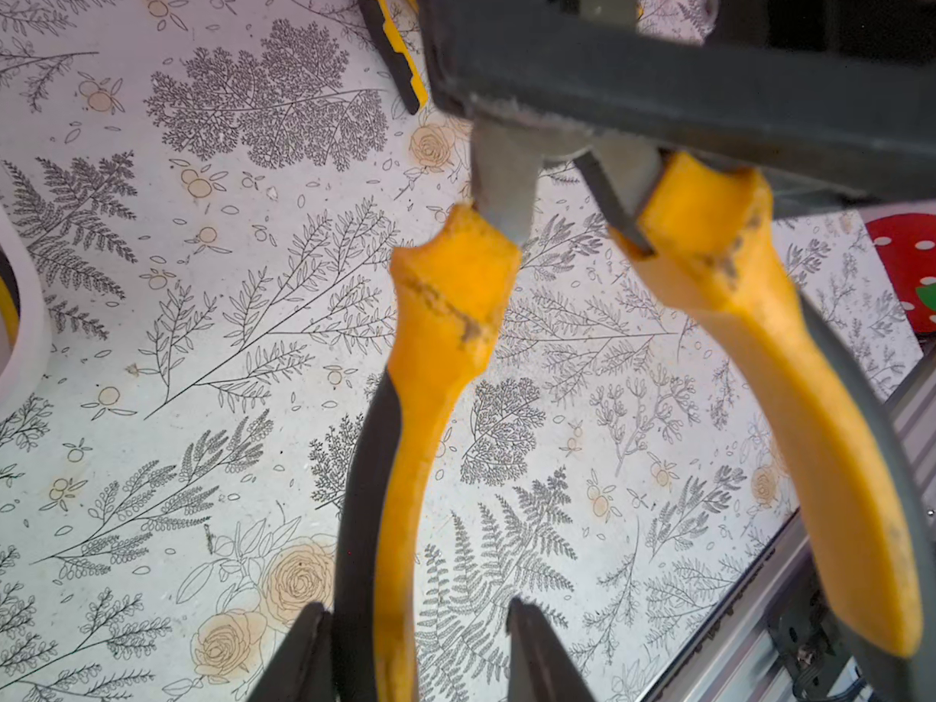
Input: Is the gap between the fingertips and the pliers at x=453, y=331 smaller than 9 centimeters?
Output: yes
